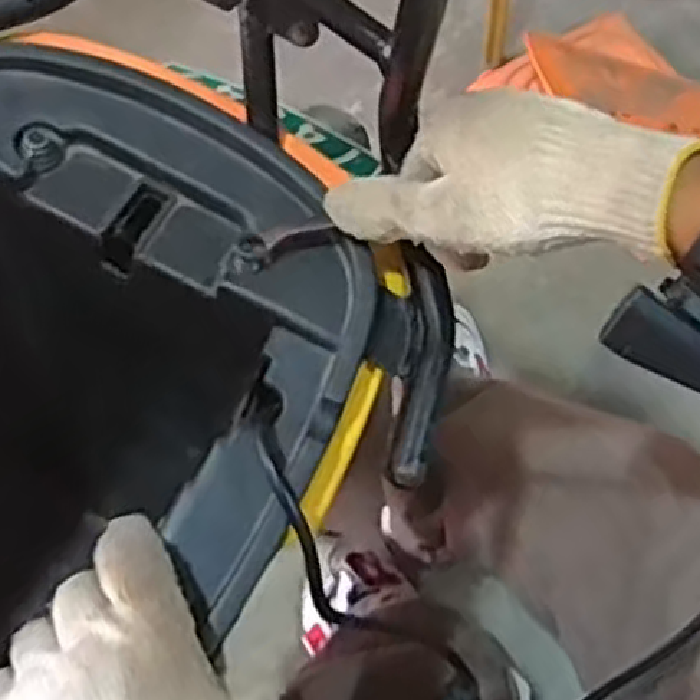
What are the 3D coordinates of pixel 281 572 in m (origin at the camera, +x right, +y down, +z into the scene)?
(-0.026, 0.089, 0.424)

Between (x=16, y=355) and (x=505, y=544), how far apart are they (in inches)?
15.49

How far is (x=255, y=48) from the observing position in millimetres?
468

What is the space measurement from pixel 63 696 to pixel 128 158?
232 mm

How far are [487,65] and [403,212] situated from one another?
0.95 meters

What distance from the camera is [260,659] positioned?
1.330 feet

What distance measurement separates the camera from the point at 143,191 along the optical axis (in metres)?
0.47

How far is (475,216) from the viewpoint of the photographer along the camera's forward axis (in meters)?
0.40

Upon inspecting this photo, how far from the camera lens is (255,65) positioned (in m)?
0.47

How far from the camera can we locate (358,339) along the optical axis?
1.471ft

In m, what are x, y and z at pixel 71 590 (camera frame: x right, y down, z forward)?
(-0.106, 0.090, 0.413)

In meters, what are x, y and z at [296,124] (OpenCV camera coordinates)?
(-0.035, -0.150, 0.639)

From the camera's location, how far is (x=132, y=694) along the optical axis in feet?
1.19

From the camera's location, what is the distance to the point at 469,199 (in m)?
0.39

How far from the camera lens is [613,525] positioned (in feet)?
2.18
